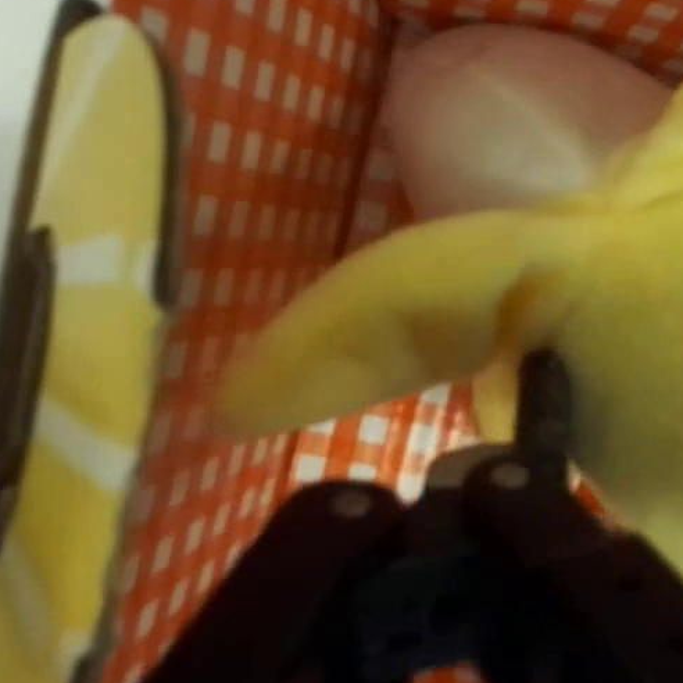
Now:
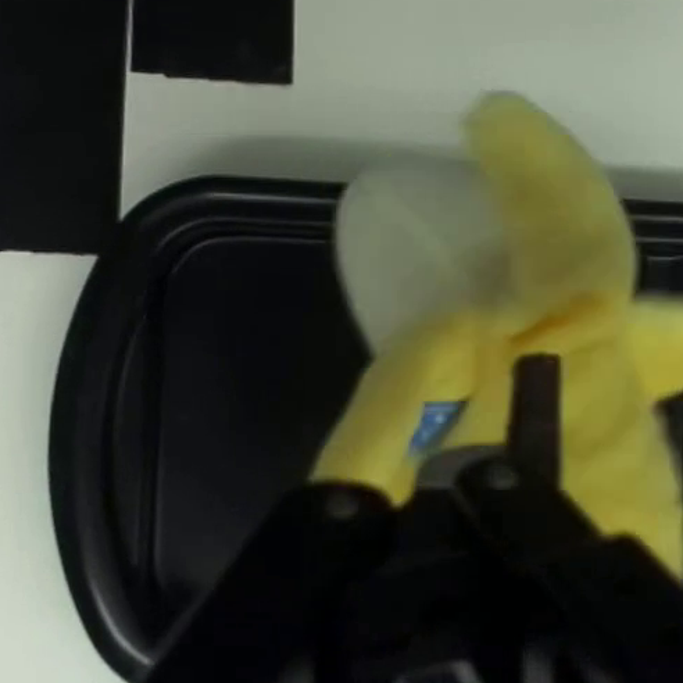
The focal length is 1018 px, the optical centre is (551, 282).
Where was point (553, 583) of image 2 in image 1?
on the gripper
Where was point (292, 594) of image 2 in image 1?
on the gripper
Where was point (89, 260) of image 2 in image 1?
out of view
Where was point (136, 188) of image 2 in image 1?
out of view
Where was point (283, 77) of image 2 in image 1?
out of view
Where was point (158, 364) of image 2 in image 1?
out of view
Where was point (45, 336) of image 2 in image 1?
out of view
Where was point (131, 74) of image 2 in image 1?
out of view
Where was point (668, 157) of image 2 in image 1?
out of view
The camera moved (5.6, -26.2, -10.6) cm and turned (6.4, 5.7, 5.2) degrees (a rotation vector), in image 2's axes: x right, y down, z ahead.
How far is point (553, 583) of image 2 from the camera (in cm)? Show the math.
In image 1: it moves with the camera, so can't triangulate
Depth ≈ 9.6 cm
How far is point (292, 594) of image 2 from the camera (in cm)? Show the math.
In image 1: it moves with the camera, so can't triangulate
Depth ≈ 10.0 cm
